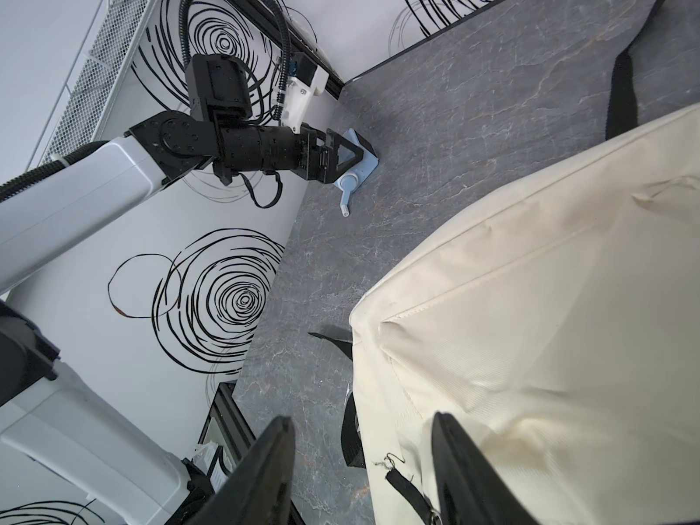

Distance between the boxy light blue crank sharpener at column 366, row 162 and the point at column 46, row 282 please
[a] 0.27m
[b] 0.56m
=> b
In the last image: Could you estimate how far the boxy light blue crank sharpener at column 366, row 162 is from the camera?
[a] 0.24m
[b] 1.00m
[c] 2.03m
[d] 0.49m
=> d
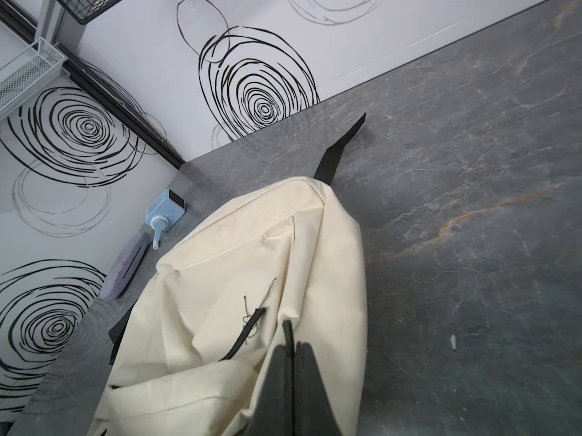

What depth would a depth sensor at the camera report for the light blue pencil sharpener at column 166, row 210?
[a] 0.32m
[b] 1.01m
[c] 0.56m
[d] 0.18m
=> c
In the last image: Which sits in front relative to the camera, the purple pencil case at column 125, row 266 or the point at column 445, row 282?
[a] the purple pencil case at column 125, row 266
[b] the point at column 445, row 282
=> b
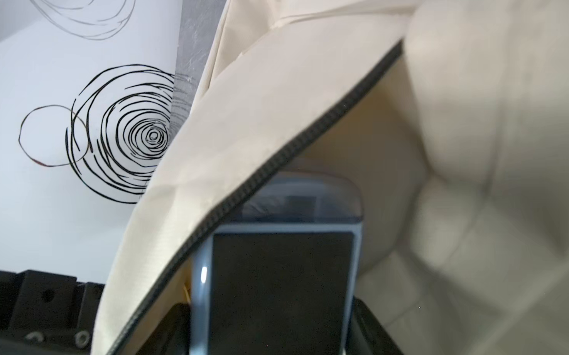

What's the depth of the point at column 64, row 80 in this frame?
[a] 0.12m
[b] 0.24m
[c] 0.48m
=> c
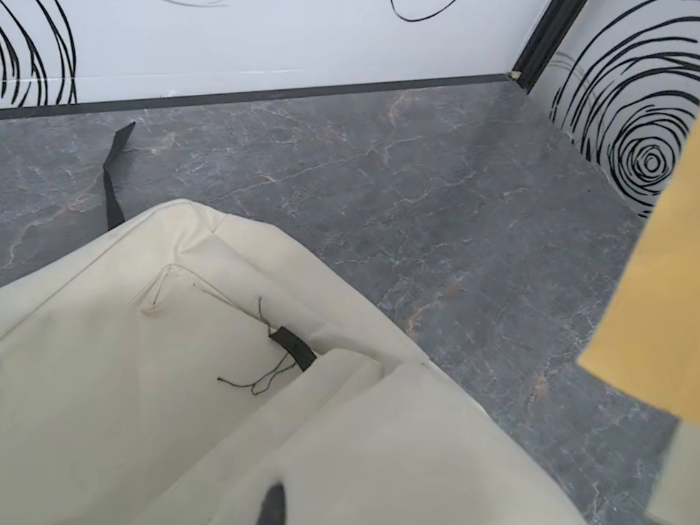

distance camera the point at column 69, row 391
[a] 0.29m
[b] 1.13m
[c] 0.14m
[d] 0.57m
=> a
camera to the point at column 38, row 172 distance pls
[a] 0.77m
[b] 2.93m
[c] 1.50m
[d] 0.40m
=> d
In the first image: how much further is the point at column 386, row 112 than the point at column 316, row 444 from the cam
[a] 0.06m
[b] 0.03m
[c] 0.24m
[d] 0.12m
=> d
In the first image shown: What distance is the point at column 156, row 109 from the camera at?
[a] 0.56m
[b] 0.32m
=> a
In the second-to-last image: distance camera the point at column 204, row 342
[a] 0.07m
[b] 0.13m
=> a
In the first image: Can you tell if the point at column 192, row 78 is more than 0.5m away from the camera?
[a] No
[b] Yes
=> a
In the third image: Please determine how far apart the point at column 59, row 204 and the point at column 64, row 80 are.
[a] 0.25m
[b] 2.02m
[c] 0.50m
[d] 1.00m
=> a
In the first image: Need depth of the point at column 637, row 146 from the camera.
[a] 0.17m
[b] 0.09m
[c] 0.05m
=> a
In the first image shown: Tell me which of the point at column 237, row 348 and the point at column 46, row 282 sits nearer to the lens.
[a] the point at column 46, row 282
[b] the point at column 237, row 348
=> a
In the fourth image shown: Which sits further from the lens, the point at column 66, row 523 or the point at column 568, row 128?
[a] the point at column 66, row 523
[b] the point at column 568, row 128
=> b
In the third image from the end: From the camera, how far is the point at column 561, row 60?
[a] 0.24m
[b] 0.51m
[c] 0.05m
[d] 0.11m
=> a
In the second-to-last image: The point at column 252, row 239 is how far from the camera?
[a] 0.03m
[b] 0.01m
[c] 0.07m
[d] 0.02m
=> c
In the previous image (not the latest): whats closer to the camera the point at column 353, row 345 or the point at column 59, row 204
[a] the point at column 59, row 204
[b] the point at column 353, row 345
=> b
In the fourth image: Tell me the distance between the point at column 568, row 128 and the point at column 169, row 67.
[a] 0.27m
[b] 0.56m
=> b
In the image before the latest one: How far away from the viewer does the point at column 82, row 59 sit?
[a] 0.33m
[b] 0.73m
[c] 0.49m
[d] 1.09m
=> c
